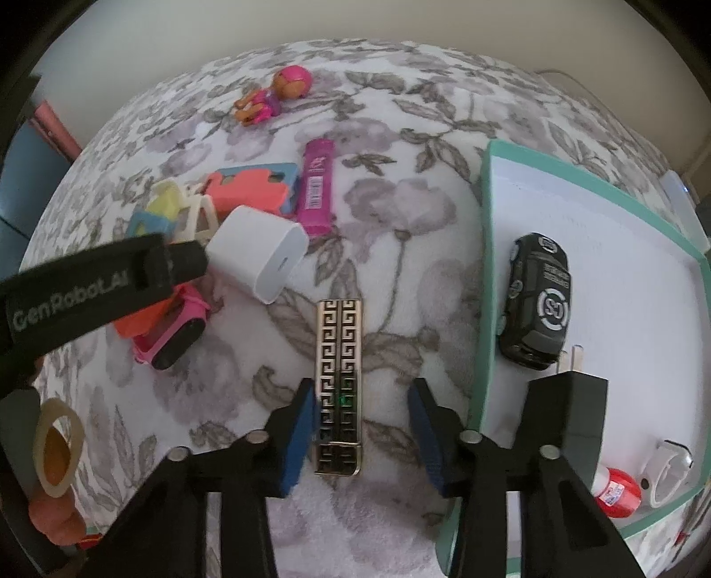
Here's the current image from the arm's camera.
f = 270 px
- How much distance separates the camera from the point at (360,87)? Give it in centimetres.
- 20cm.
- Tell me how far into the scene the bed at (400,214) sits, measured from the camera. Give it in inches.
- 6in.
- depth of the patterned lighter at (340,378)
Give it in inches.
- 5in.
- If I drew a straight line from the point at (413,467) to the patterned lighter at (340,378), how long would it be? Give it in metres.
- 0.06m.
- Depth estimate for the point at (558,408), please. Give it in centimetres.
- 8cm.
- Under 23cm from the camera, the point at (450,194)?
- Yes.
